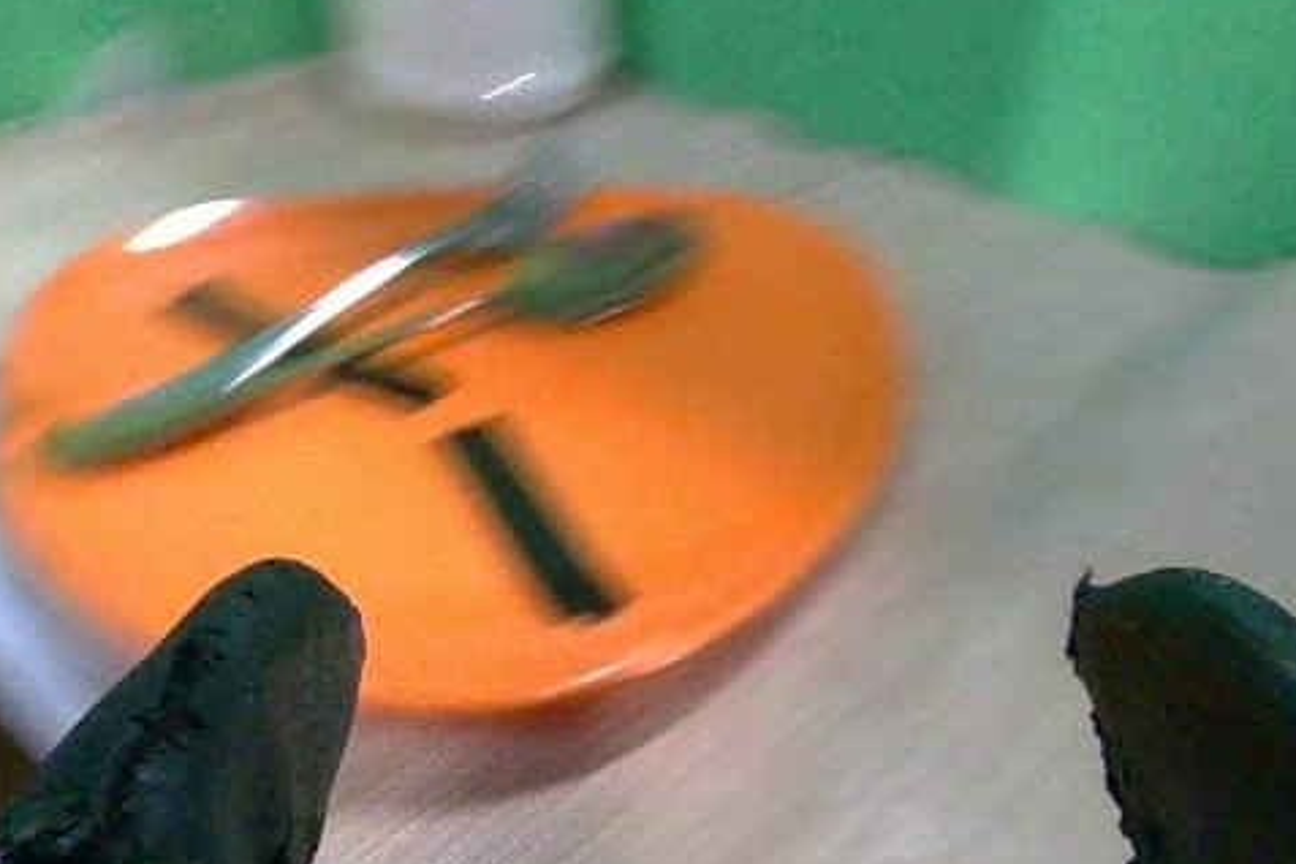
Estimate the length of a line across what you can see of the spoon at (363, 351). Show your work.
Physical size ≈ 18.9 cm
Edges: (48, 456), (695, 241)
Size in the image = sqrt((695 - 48)^2 + (456 - 241)^2) = 682 px
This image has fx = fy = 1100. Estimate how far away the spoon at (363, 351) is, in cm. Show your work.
Depth = focal length * physical size / size in the image = 1100 * 18.9 / 682 = 30.5 cm
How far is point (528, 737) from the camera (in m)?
0.21
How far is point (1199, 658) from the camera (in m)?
0.08
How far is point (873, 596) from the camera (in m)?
0.24
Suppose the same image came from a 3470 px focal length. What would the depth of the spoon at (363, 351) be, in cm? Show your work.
Depth = focal length * physical size / size in the image = 3470 * 18.9 / 682 = 96.2 cm
